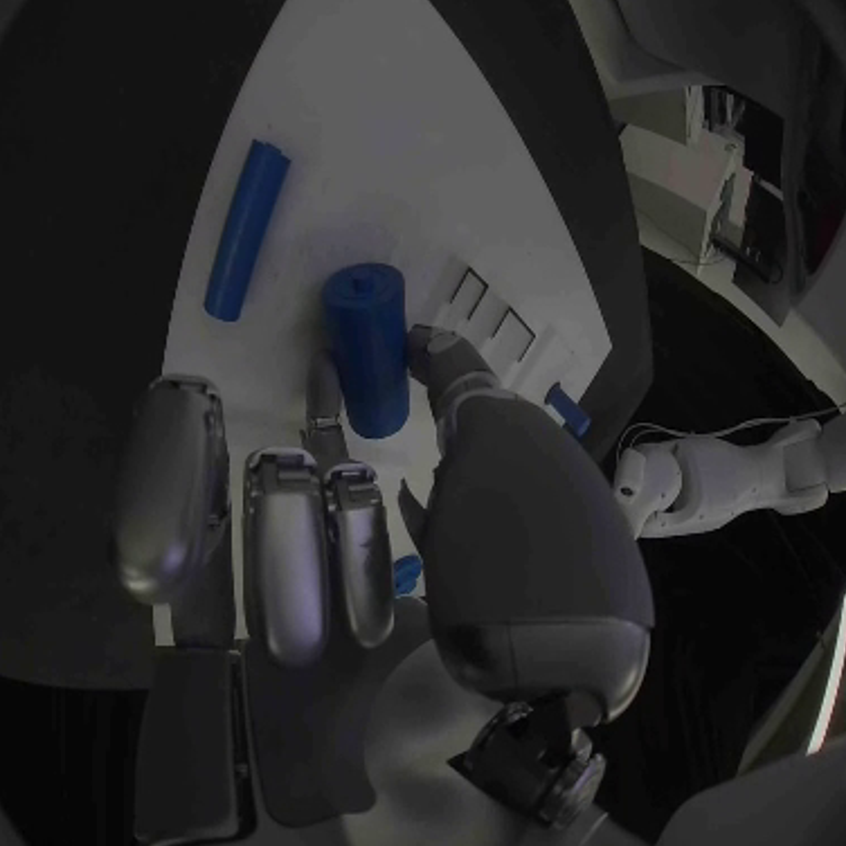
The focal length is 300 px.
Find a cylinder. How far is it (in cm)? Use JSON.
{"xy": [363, 302], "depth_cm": 10.7}
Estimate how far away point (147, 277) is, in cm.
8.6
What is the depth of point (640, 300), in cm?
29.9
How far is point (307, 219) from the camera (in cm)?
10.4
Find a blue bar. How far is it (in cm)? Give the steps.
Position in the image: (266, 167)
Edge pixels: (216, 318), (272, 147)
Apparent size = √((272 − 216)² + (318 − 147)²) = 180 px
Physical size ≈ 5.0 cm
Distance from the camera = focal length × physical size ÷ apparent size = 300 × 5.0 ÷ 180 = 8.3 cm
